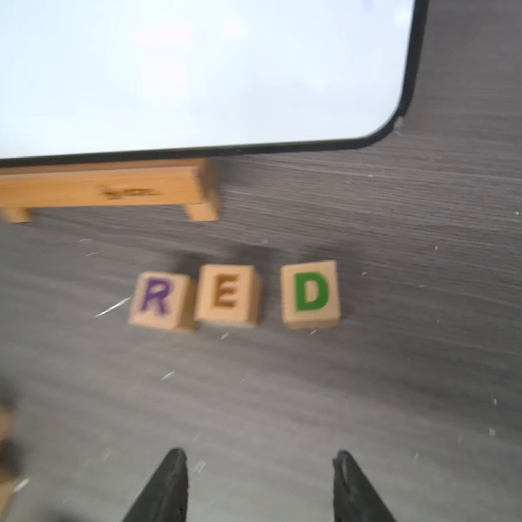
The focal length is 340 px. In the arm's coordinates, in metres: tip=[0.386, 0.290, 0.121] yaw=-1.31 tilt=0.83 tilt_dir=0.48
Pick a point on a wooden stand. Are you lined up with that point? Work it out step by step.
Wooden stand: at (145, 183)
Where the gripper would land if lowered straight down: (321, 432)
Offset right in the image ≈ -0.086 m
Offset up in the image ≈ 0.123 m
Image right, in the arm's axes = (cos(yaw), sin(yaw)) = (cos(-1.31), sin(-1.31)) = (0.258, -0.966)
Image up, in the arm's axes = (-sin(yaw), cos(yaw)) = (0.966, 0.258)
Move = offset right · image right + offset up · image up = -0.086 · (0.258, -0.966) + 0.123 · (0.966, 0.258) = (0.097, 0.115) m
Target = tip + move = (0.386, 0.290) + (0.097, 0.115) = (0.483, 0.405) m
Length of the move = √(0.097² + 0.115²) = 0.150 m
Lined up (within 0.02 m)? 0.150 ≥ 0.02, so no
